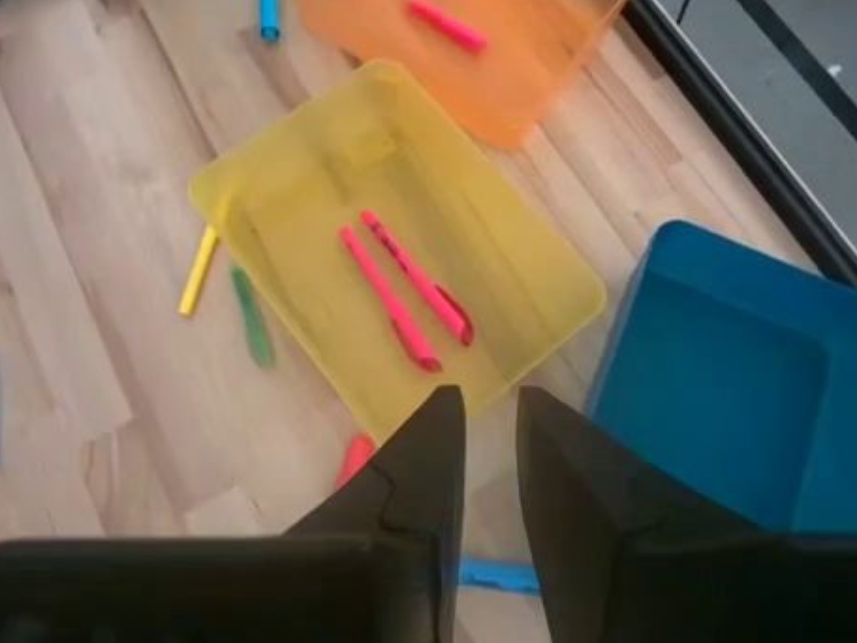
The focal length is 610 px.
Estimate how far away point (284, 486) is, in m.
0.431
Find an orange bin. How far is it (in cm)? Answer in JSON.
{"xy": [544, 10], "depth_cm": 56.6}
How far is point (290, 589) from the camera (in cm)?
3.5
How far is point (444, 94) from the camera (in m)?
0.534
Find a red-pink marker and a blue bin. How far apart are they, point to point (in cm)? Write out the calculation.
Red-pink marker: pixel (465, 34), depth: about 54.2 cm
Blue bin: pixel (752, 369), depth: about 47.4 cm
Offset in the image plane: about 36.7 cm
Depth offset = 54.2 - 47.4 = 6.8 cm
Distance = sqrt(offset in the image plane^2 + depth offset^2) = sqrt(36.7^2 + 6.8^2) = 37.3 cm
